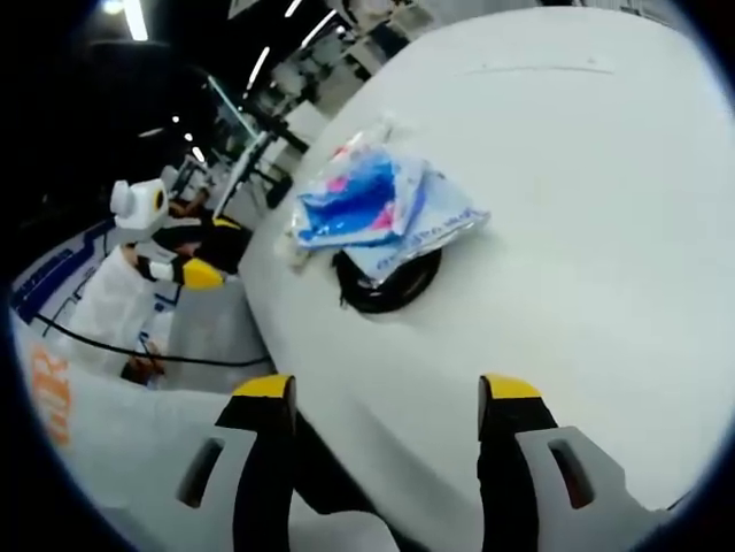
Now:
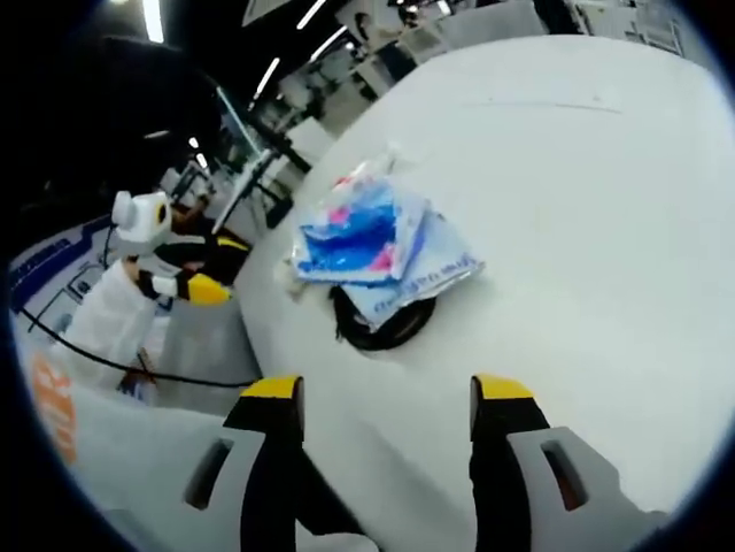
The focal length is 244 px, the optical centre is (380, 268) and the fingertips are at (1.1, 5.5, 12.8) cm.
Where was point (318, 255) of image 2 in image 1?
[318, 223]
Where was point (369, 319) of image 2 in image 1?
[372, 277]
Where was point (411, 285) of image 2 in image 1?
[414, 239]
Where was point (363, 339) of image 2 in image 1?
[367, 303]
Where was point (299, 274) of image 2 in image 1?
[299, 243]
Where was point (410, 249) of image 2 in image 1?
[411, 206]
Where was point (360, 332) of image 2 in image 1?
[364, 296]
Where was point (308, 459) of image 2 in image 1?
[315, 434]
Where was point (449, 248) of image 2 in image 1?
[451, 205]
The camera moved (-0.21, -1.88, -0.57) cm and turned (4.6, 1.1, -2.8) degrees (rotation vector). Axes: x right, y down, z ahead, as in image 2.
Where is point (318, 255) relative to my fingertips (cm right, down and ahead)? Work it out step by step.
Match in image 1: (318, 223)
Lens distortion: too large to triangulate
Depth by eye ≈ 26.5 cm
Right of the camera ≈ -6.9 cm
Down from the camera ≈ -1.4 cm
Offset = (right, down, depth) - fingertips = (-6.9, -1.4, 26.5) - (1.1, 5.5, 12.8) = (-8.0, -6.9, 13.7) cm
Between the fingers? no
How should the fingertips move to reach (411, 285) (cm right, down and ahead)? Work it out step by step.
Match in image 1: (414, 239)
Lens distortion: small
Corrected for the turn = (414, 239) rotated by (-4.6, -1.1, 2.8) degrees = (410, 260)
Shift in y = 260 - 285 = -25 px
Pixels from centre = 260 - 268 = -8 px
Depth = (focal length · move down - pixels from centre · move ahead) / shift = (244 · (-1.88) - (-8) · (-0.57)) / (-25) = (-458.72 - 4.56) / (-25) = -463.28 / (-25) = 18.5 cm
Right of the camera = (x - centre x) · depth / focal length = (411 - 380) · 18.5 / 244 = 2.4 cm
Down from the camera = (y - centre y) · depth / focal length = (285 - 268) · 18.5 / 244 = 1.3 cm
Offset = (right, down, depth) - fingertips = (2.4, 1.3, 18.5) - (1.1, 5.5, 12.8) = (1.3, -4.2, 5.7) cm
Between the fingers? no
